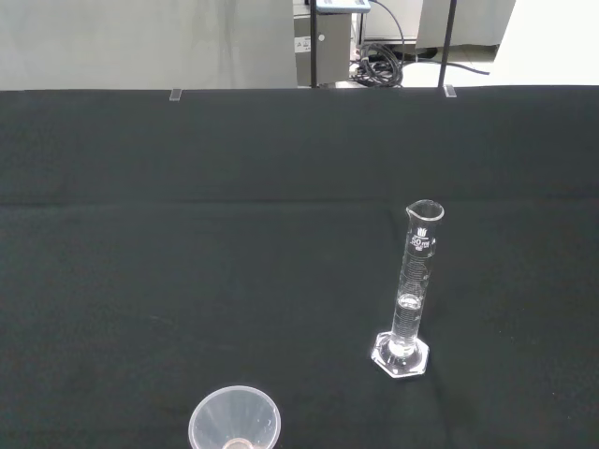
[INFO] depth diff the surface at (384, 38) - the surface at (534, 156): 182 centimeters.
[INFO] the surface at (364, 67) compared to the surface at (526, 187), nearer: The surface at (526, 187).
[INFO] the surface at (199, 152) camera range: 91 centimeters.
